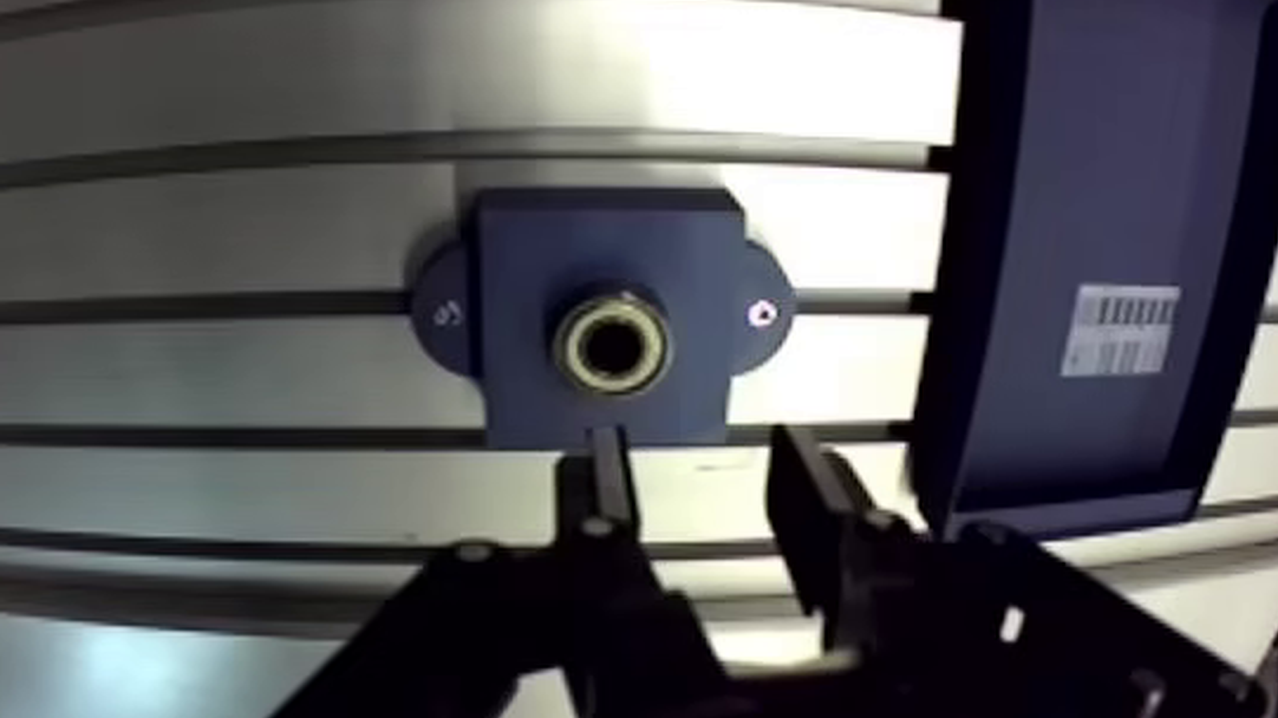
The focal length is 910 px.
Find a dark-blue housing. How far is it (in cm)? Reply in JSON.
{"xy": [539, 251], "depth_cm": 25.1}
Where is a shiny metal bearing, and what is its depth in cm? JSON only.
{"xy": [610, 341], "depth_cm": 26.0}
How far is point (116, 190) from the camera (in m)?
0.26
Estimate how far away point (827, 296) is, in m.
0.29
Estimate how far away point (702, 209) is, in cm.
24.9
